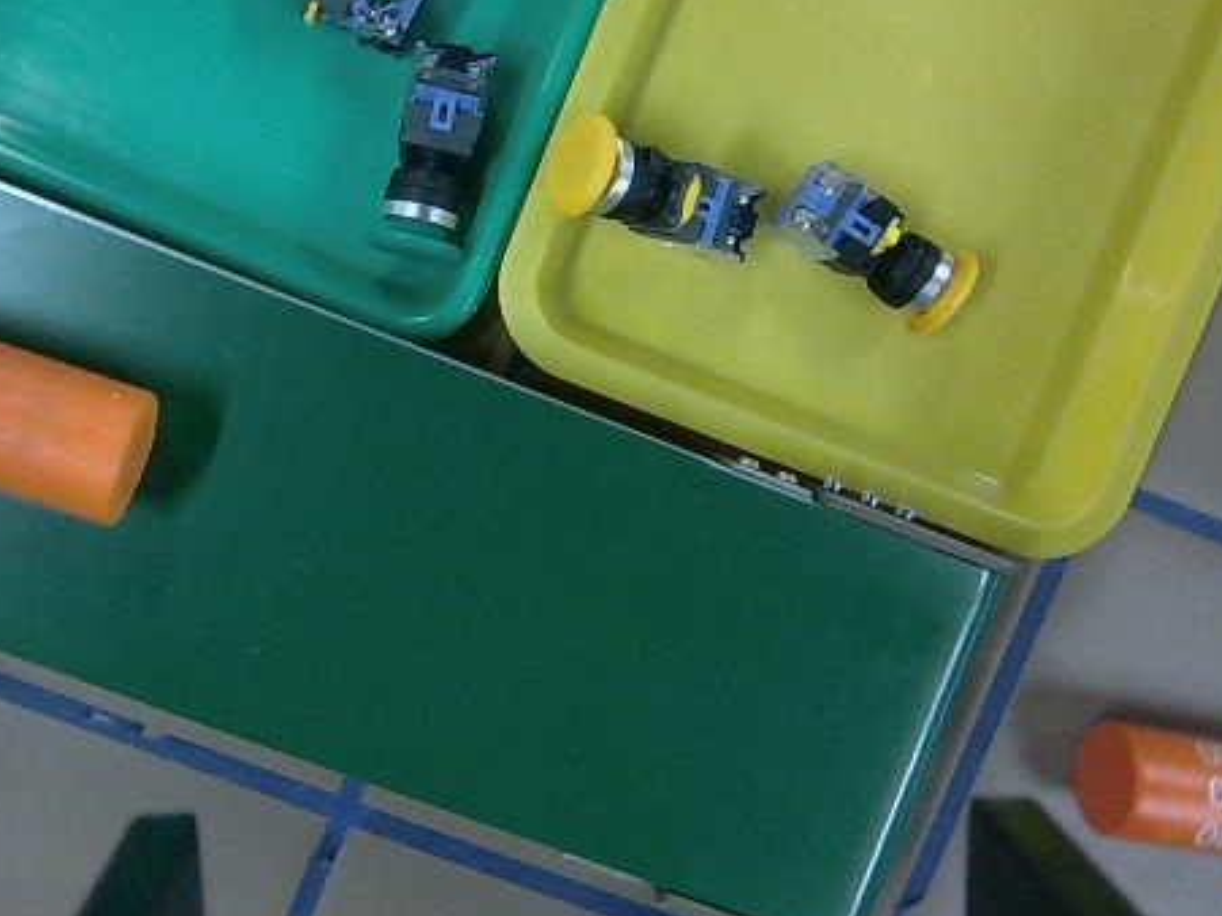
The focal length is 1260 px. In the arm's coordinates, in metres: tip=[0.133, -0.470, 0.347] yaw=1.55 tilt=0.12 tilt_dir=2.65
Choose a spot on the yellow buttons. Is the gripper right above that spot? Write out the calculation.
Yellow buttons: at (657, 188)
Where the gripper would land: (478, 541)
Gap right in the image: about 0.068 m
Gap up in the image: about 0.124 m
Image right, in the arm's axes = (cos(yaw), sin(yaw)) = (cos(1.55), sin(1.55)) = (0.021, 1.000)
Image up, in the arm's axes = (-sin(yaw), cos(yaw)) = (-1.000, 0.021)
Move = gap right * image right + gap up * image up = 0.068 * (0.021, 1.000) + 0.124 * (-1.000, 0.021) = (-0.123, 0.071) m
New position = tip + move = (0.133, -0.470) + (-0.123, 0.071) = (0.010, -0.399) m
Length of the move = sqrt((-0.123)^2 + 0.071^2) = 0.142 m
Lined up (within 0.02 m)? 0.142 >= 0.02, so no
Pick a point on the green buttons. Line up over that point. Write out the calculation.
Green buttons: at (437, 134)
Where the gripper would land: (478, 541)
Gap right in the image: about -0.011 m
Gap up in the image: about 0.147 m
Image right, in the arm's axes = (cos(yaw), sin(yaw)) = (cos(1.55), sin(1.55)) = (0.021, 1.000)
Image up, in the arm's axes = (-sin(yaw), cos(yaw)) = (-1.000, 0.021)
Move = gap right * image right + gap up * image up = -0.011 * (0.021, 1.000) + 0.147 * (-1.000, 0.021) = (-0.147, -0.008) m
New position = tip + move = (0.133, -0.470) + (-0.147, -0.008) = (-0.014, -0.478) m
Length of the move = sqrt((-0.147)^2 + (-0.008)^2) = 0.147 m
Lined up already (within 0.02 m)? 0.147 >= 0.02, so no
